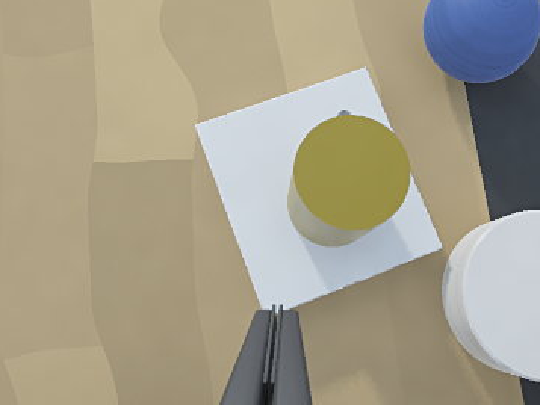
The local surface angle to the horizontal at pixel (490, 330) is 0 degrees.
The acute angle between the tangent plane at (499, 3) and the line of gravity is 81 degrees.
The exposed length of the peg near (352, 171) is 5 cm.
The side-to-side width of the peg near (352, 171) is 3 cm.
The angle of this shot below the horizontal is 80 degrees.
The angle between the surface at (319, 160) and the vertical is 90 degrees.
